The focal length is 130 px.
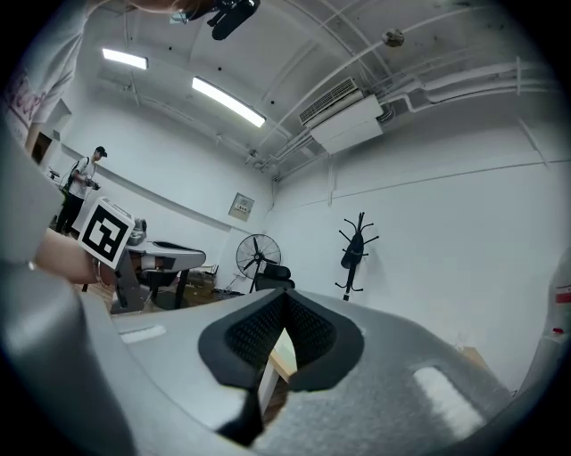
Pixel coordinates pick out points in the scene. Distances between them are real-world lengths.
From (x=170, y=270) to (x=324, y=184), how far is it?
7.057 feet

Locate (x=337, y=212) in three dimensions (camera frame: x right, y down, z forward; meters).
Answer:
(0.673, -0.152, 1.656)

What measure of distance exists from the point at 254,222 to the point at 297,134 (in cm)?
199.3

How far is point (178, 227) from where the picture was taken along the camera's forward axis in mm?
2100

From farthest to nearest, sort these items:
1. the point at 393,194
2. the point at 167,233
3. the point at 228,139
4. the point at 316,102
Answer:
the point at 228,139, the point at 167,233, the point at 316,102, the point at 393,194

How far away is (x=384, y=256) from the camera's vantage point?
1045 mm

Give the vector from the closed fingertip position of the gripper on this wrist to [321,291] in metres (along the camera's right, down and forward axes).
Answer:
(0.422, 0.720, 1.307)

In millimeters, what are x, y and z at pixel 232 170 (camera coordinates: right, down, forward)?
(-1139, -1160, 2680)

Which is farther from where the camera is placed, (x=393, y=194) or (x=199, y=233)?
(x=199, y=233)

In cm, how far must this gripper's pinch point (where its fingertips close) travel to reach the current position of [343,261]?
133.8

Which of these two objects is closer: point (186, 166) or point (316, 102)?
point (316, 102)

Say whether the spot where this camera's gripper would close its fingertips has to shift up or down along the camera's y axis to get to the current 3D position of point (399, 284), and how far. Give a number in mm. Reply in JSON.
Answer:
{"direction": "down", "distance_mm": 443}

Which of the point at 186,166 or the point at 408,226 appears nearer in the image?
the point at 408,226

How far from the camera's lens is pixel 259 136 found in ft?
7.427

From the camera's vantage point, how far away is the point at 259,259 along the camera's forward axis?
2.094 meters

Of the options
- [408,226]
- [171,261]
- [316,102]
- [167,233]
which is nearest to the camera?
[171,261]

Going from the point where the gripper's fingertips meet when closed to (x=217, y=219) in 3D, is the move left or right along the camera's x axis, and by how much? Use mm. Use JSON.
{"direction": "left", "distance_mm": 1341}

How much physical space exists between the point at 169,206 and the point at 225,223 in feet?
3.689

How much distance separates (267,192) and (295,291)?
125.96 inches

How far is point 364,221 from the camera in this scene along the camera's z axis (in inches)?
52.24

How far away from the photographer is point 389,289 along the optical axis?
901 mm

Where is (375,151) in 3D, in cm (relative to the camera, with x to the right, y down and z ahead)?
(120.3, -97.1, 147.7)

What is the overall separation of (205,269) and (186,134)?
2.750 meters

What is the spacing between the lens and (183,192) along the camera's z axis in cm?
211.2

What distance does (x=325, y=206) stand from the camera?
1871 mm

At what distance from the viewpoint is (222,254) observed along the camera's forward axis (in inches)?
100.80

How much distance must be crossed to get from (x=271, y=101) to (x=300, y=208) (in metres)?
1.856
